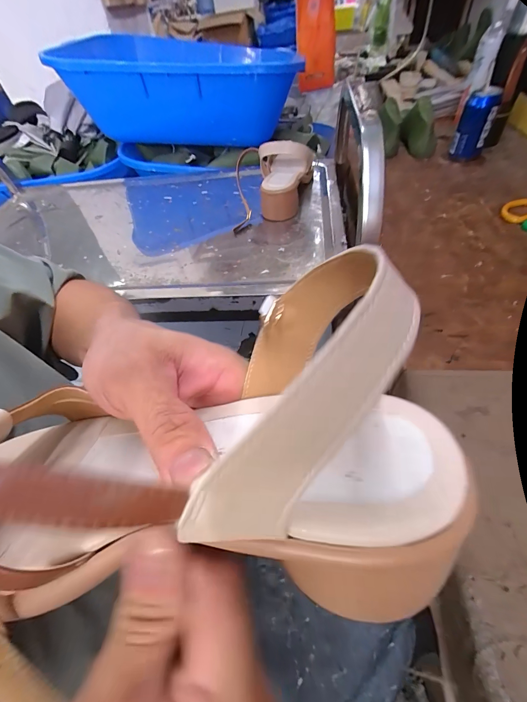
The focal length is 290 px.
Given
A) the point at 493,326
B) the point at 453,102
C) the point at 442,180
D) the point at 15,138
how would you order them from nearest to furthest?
the point at 493,326
the point at 442,180
the point at 453,102
the point at 15,138

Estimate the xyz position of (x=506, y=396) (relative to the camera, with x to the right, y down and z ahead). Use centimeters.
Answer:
(26.3, 4.9, 31.6)

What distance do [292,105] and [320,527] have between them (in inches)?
103.04

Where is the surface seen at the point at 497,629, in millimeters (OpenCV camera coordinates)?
(168, 199, 208)

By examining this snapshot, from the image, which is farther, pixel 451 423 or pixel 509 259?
pixel 509 259

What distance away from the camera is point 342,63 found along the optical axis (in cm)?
155.0

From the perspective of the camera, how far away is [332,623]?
303 millimetres

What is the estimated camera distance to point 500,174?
24.13 inches

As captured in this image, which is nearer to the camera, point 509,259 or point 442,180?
point 509,259

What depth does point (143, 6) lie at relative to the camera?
1148 millimetres

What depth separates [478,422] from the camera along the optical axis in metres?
0.299

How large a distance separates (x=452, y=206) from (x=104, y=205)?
724 mm

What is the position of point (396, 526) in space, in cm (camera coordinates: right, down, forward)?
(3.6, 4.8, 7.9)

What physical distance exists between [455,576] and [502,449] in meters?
0.125

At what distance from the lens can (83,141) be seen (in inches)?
36.74

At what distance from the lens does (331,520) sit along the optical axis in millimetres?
83

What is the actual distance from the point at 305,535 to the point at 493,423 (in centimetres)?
30.8

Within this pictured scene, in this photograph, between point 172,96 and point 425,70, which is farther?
point 425,70

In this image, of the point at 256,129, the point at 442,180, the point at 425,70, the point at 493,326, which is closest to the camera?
the point at 493,326

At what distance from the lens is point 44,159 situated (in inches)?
35.53

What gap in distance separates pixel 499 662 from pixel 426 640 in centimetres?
73.7

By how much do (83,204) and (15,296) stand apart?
56.2 centimetres

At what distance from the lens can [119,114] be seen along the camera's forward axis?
0.717 metres
